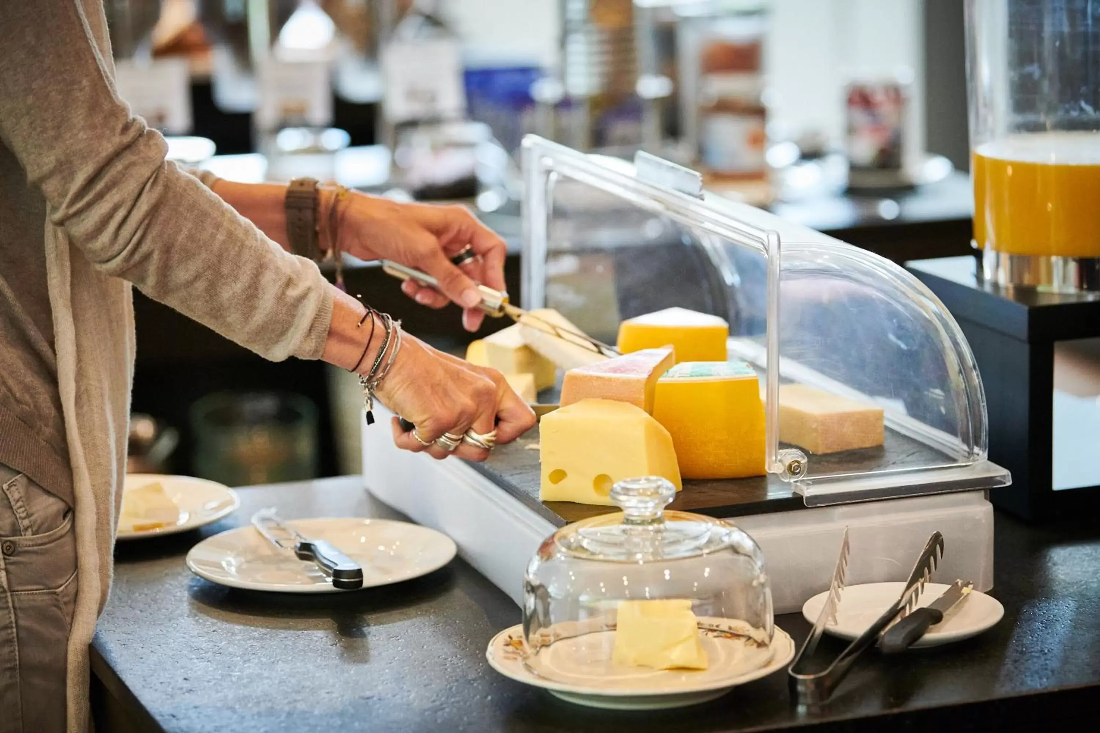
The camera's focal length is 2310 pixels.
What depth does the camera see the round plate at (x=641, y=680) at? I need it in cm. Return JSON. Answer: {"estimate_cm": 145.8}
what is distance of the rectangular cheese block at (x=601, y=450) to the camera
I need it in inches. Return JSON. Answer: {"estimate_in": 64.3}
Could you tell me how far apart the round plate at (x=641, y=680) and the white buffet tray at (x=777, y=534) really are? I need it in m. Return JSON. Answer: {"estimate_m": 0.205}
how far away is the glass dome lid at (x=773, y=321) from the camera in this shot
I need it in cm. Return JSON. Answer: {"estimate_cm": 164.4}
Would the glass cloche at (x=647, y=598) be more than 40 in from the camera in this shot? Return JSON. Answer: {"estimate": true}
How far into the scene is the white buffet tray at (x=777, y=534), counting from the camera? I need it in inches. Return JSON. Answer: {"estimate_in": 63.7}
